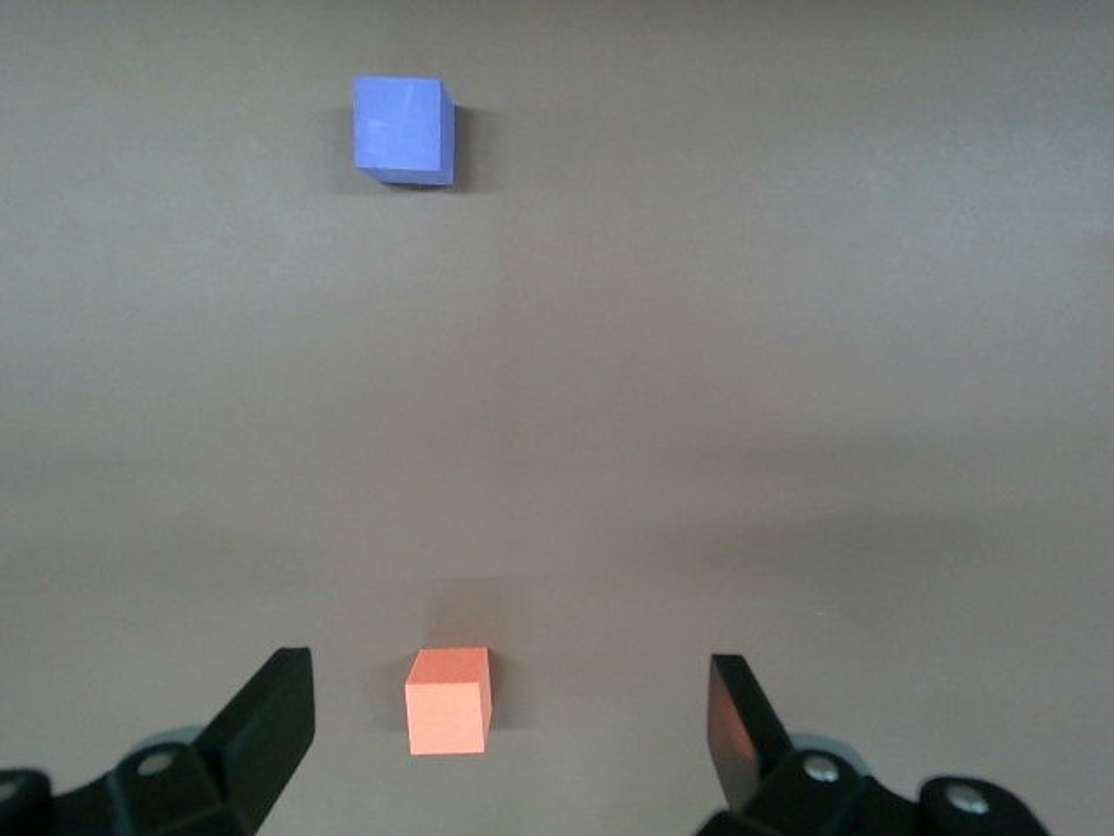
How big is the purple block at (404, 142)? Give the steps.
Actual size ~ 6.9 cm
Opposite edges: (404, 77), (404, 183)
Size in the image = 183 - 77 = 106 px
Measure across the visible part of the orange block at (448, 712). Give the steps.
Actual size ~ 8.5 cm
Opposite edges: (446, 647), (450, 755)
Size in the image = sqrt((450 - 446)**2 + (755 - 647)**2) = 108 px
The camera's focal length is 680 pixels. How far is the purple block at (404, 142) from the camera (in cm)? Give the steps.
Depth = focal length * actual size / size in the image = 680 * 6.9 / 106 = 44.3 cm
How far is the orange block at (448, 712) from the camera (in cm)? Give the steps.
Depth = focal length * actual size / size in the image = 680 * 8.5 / 108 = 53.5 cm
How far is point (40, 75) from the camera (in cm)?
50.4
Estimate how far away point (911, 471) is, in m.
0.566
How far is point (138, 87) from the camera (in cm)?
50.6
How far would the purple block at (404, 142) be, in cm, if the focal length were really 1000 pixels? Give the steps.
Depth = focal length * actual size / size in the image = 1000 * 6.9 / 106 = 65.1 cm
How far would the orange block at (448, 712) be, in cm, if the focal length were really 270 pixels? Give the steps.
Depth = focal length * actual size / size in the image = 270 * 8.5 / 108 = 21.2 cm
